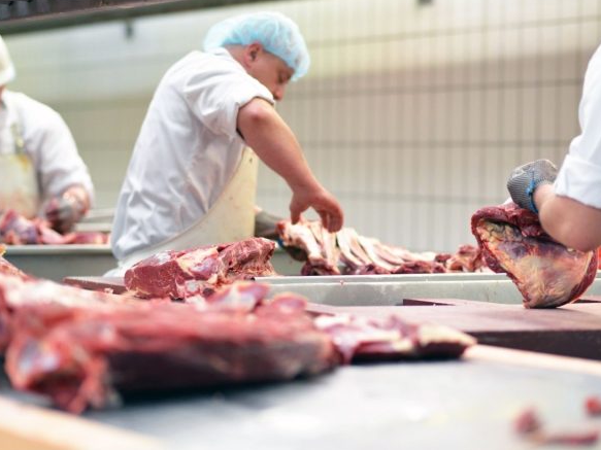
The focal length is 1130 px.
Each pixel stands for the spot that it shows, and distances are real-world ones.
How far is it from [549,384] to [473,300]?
1.66 meters

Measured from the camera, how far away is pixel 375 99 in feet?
27.4

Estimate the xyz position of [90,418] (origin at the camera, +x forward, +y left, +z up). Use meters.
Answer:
(1.56, 0.29, -0.27)

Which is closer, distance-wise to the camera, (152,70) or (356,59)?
(356,59)

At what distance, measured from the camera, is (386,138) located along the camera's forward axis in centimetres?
823

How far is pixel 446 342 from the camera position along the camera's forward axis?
2023mm

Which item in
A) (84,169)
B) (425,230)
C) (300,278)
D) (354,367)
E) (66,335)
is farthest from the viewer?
(425,230)

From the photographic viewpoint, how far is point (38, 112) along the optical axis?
6.60 metres

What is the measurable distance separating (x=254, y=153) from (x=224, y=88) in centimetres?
47

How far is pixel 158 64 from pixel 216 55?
218 inches

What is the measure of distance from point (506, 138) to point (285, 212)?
85.8 inches

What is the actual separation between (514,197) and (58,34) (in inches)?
358

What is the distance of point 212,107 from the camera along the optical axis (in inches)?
166

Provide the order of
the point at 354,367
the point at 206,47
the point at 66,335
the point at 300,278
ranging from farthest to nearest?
the point at 206,47
the point at 300,278
the point at 354,367
the point at 66,335

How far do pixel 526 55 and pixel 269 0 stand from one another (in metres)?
1.97

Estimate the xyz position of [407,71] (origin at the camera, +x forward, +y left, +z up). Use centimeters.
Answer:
(812, -77, 110)

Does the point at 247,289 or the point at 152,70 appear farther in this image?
the point at 152,70

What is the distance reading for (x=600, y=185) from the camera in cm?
249

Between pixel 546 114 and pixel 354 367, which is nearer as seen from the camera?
pixel 354 367

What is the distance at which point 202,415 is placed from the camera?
5.23 ft

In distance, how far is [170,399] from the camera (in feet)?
5.52

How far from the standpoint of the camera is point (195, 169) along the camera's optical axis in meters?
4.46

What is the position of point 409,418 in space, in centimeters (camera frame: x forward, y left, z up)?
(161, -16, -28)
